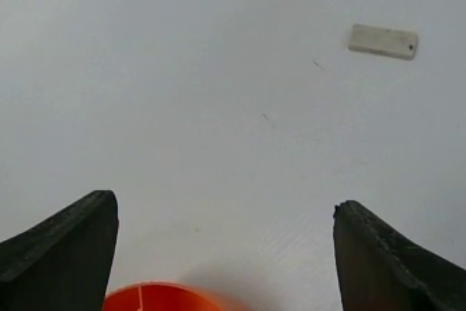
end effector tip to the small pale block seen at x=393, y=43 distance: 34 cm
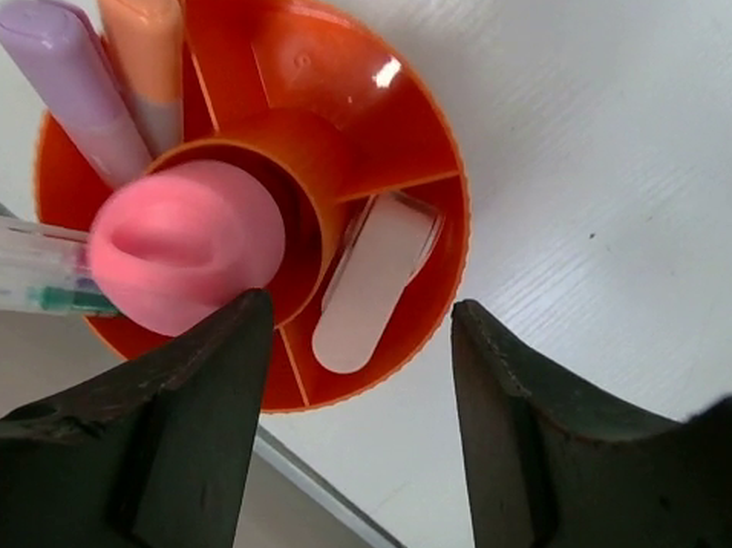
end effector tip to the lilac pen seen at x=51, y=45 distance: 10 cm
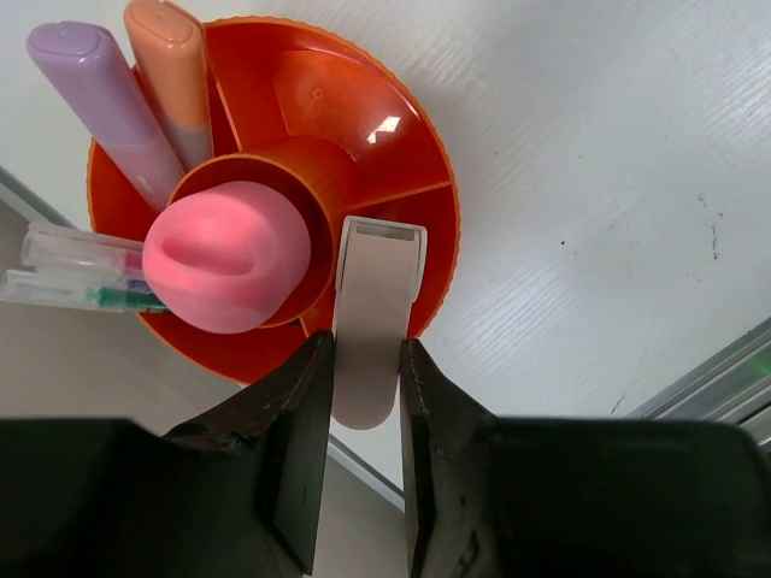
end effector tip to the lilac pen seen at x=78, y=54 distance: 12 cm
